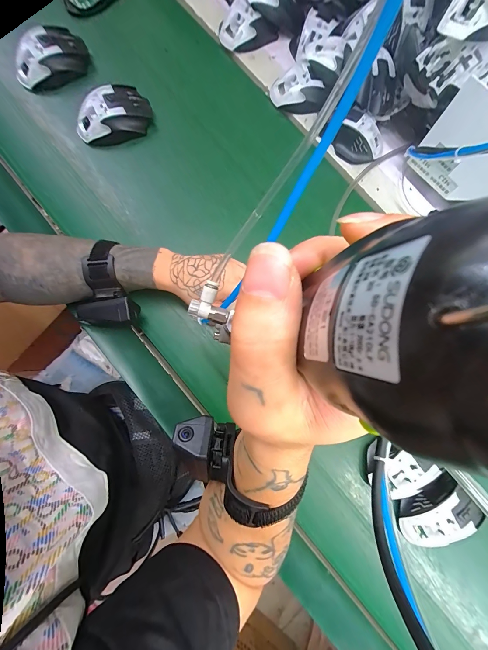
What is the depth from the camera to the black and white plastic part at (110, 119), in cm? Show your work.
Edge pixels: (77, 116), (154, 116)
True size across the line of sight: about 11.9 cm
Size in pixels = 154 - 77 = 77 px
Focal length: about 270 px
Depth = focal length * true size / size in pixels = 270 * 11.9 / 77 = 41.7 cm
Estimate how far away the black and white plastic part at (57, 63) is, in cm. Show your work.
Edge pixels: (15, 59), (90, 59)
True size across the line of sight: about 11.3 cm
Size in pixels = 90 - 15 = 75 px
Depth = focal length * true size / size in pixels = 270 * 11.3 / 75 = 40.7 cm
